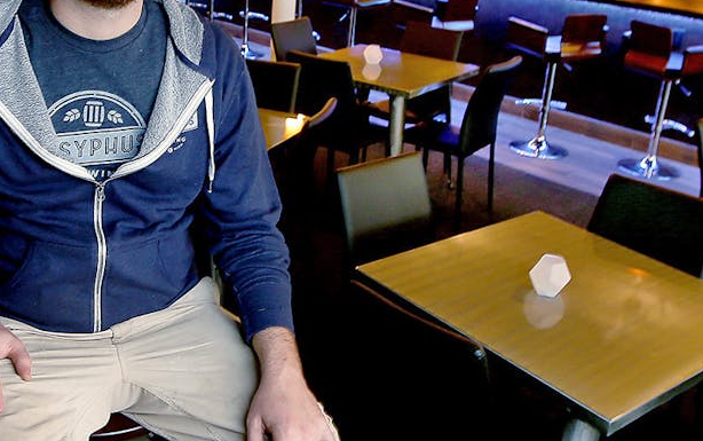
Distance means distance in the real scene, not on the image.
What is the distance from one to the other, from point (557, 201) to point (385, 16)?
2237 mm

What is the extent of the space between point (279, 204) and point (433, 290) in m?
0.64

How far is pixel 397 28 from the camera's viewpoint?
6055 millimetres

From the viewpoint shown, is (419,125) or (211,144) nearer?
(211,144)

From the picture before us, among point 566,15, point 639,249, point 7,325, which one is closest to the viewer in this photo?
point 7,325

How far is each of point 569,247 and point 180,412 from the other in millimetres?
1438

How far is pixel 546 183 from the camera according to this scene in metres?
5.29

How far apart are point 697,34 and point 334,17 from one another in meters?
2.54

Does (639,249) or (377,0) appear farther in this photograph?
(377,0)

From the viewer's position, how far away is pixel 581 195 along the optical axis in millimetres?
5132

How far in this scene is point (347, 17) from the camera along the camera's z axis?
7.60 meters

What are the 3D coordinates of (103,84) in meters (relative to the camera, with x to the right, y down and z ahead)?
(-0.46, -0.25, 1.46)

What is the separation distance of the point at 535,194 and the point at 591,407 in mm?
3402

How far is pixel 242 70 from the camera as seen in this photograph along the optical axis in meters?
1.61

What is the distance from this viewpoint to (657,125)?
5665 millimetres

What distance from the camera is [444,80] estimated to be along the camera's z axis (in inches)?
174

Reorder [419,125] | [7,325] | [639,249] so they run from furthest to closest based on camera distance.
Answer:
1. [419,125]
2. [639,249]
3. [7,325]

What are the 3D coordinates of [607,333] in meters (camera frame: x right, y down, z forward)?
(0.59, 0.26, 2.07)

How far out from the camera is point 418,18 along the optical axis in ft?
20.6

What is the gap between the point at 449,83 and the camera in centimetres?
459

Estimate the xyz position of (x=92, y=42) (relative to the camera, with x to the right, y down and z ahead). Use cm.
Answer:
(-49, -33, 146)

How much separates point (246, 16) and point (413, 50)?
3072mm

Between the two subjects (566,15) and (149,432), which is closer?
(149,432)
